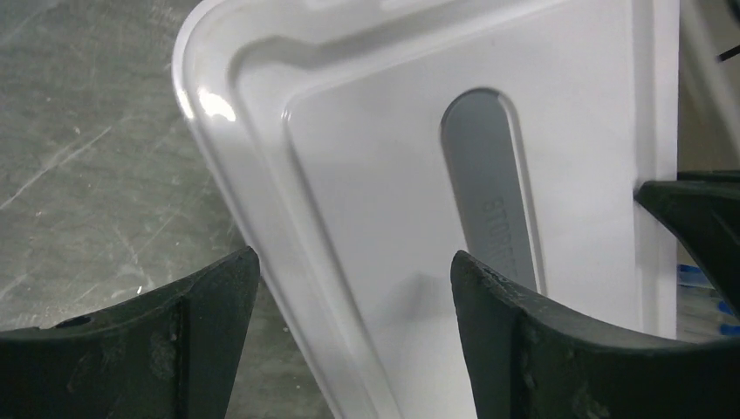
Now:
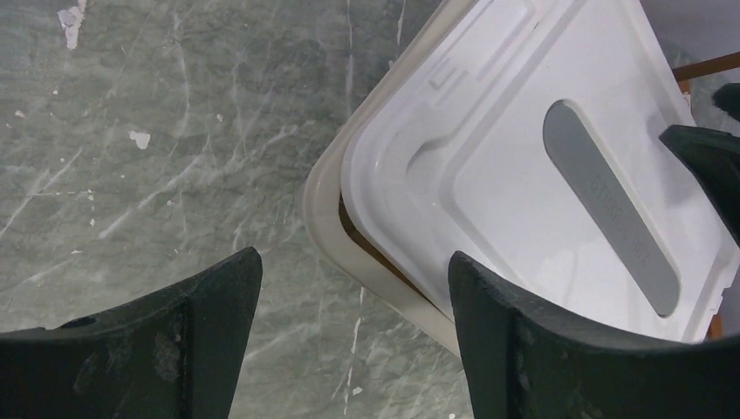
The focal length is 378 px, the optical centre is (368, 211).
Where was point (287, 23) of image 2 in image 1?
out of view
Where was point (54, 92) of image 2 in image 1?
out of view
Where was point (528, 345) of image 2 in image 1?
on the gripper
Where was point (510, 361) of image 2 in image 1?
on the gripper
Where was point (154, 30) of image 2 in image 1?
out of view
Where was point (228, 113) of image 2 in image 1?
out of view
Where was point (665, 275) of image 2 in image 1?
out of view
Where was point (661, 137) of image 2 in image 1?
moved
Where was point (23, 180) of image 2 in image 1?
out of view
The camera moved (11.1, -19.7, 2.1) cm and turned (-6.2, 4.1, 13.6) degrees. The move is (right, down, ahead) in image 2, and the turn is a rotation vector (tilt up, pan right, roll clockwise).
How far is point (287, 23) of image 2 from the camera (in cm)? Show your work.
Match in image 1: out of view, so can't triangulate
Estimated depth: about 29.0 cm
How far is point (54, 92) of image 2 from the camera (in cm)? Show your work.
Match in image 1: out of view, so can't triangulate
Estimated depth: about 23.2 cm
